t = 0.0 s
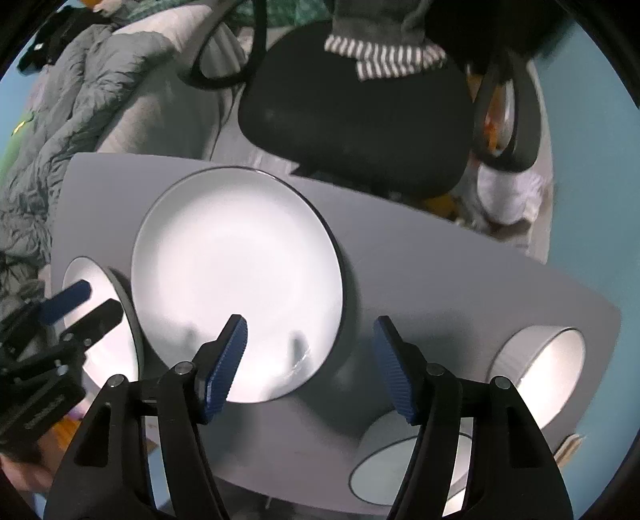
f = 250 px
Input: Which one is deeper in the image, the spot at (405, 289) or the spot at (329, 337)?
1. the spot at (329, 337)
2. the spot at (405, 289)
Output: 2. the spot at (405, 289)
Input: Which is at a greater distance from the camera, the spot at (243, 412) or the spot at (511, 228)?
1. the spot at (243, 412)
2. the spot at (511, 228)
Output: 2. the spot at (511, 228)
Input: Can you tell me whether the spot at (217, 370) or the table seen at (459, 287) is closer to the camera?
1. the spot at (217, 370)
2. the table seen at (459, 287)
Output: 1. the spot at (217, 370)
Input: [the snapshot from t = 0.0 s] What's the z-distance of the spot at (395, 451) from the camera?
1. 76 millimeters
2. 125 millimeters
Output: 2. 125 millimeters
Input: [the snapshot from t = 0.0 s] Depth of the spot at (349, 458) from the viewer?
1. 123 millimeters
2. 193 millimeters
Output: 2. 193 millimeters
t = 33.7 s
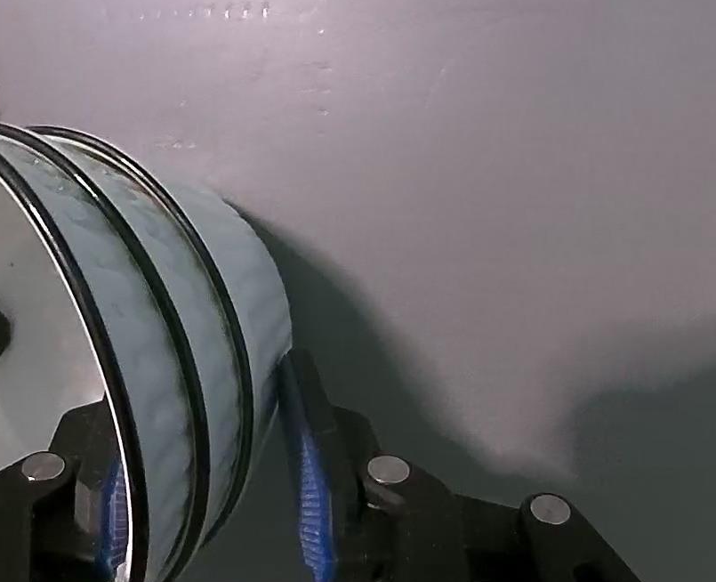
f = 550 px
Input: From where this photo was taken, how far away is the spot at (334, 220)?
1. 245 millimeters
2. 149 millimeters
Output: 2. 149 millimeters
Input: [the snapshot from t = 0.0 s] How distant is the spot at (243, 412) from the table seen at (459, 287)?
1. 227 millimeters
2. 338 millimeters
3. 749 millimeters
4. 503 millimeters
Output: 1. 227 millimeters
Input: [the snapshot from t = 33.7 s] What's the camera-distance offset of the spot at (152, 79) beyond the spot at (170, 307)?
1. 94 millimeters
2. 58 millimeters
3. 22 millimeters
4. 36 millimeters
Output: 2. 58 millimeters
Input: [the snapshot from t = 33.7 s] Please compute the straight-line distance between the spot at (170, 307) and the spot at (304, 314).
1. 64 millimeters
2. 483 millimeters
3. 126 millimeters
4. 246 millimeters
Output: 1. 64 millimeters
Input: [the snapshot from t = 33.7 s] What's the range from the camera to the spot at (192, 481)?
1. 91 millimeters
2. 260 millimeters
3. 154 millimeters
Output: 1. 91 millimeters
